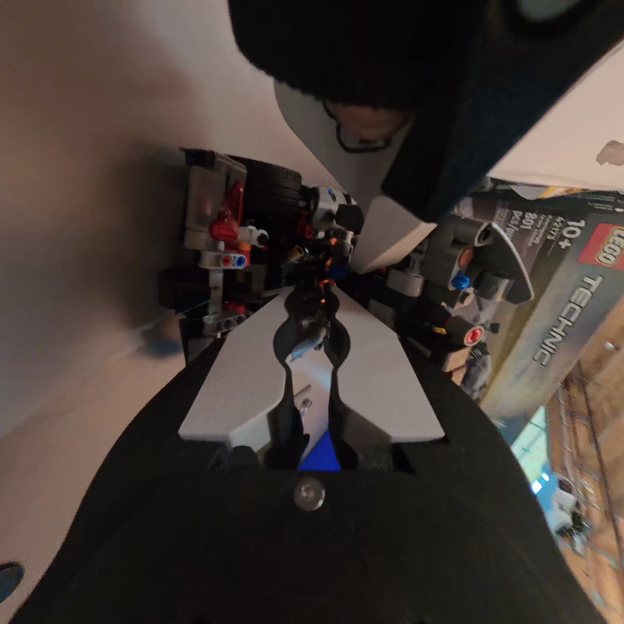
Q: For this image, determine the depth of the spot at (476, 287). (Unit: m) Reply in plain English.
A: 0.088 m, roughly.
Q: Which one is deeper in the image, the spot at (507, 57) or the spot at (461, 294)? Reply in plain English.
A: the spot at (461, 294)
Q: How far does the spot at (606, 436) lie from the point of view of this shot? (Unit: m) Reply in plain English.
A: Around 3.867 m.
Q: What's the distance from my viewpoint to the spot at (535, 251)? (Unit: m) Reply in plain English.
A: It's 0.296 m away.
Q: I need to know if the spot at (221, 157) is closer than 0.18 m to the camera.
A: yes
